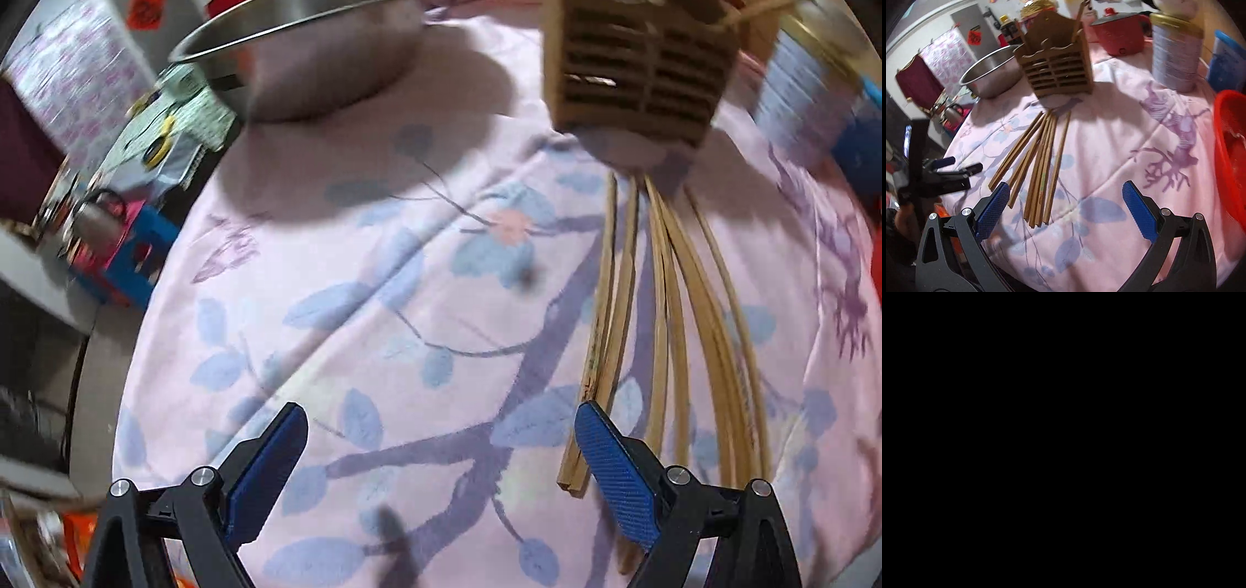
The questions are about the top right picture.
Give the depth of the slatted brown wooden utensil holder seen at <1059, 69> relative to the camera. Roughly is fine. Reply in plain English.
The slatted brown wooden utensil holder seen at <1059, 69> appears at a camera distance of 25cm.
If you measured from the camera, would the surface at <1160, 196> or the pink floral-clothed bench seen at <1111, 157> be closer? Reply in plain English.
When the surface at <1160, 196> and the pink floral-clothed bench seen at <1111, 157> are compared by distance to the camera, the closer is the surface at <1160, 196>.
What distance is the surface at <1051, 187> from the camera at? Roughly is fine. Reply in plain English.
Seen from the camera, the surface at <1051, 187> lies at a depth of 19cm.
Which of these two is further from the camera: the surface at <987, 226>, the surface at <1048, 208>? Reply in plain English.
Of the surface at <987, 226> and the surface at <1048, 208>, the camera is farther from the surface at <1048, 208>.
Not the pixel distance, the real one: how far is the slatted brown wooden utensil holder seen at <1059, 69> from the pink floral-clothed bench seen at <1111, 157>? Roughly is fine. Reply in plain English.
From the slatted brown wooden utensil holder seen at <1059, 69> to the pink floral-clothed bench seen at <1111, 157> it is 20cm.
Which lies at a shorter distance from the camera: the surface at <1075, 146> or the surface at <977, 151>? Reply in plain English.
In the comparison between the surface at <1075, 146> and the surface at <977, 151>, the closer to the camera is the surface at <1075, 146>.
